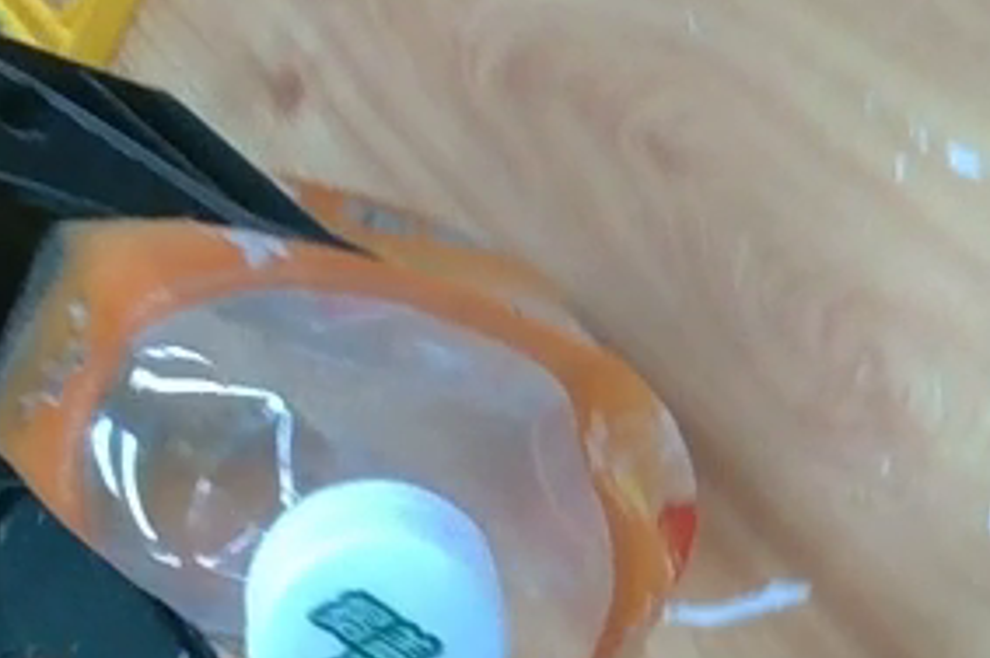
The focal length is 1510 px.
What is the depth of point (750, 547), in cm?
32.5
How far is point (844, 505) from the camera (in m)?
0.32
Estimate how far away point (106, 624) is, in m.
0.42
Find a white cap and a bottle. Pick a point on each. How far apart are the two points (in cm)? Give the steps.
White cap: pixel (369, 593), depth ≈ 16.4 cm
Bottle: pixel (330, 428), depth ≈ 19.2 cm
Difference across the image ≈ 2.0 cm
Depth difference = 19.2 - 16.4 = 2.8 cm
Total distance = √(difference across the image² + depth difference²) = √(2.0² + 2.8²) = 3.4 cm
